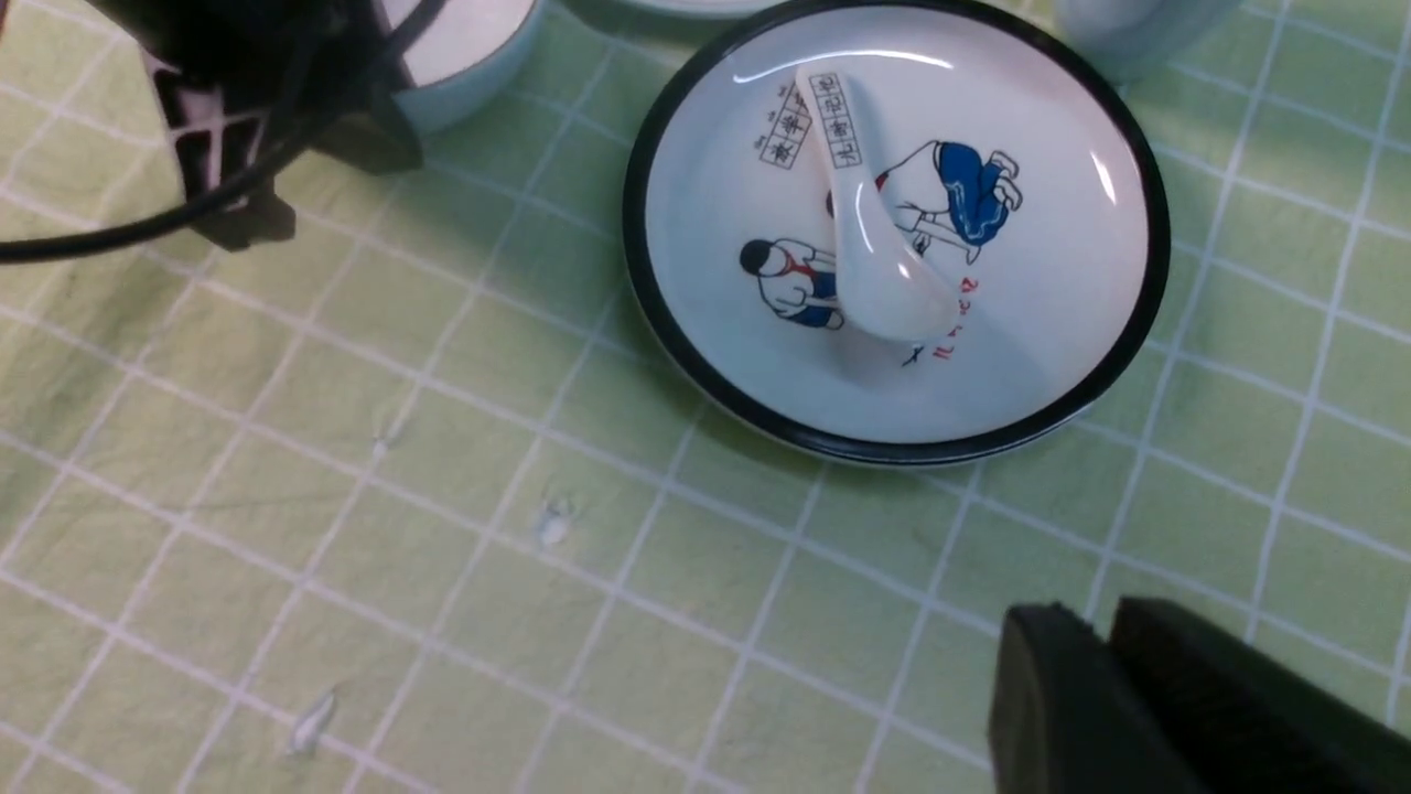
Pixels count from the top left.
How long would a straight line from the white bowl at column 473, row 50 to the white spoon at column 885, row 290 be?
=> ~182 mm
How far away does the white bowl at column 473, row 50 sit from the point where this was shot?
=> ~379 mm
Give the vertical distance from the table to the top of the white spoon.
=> ~28 mm
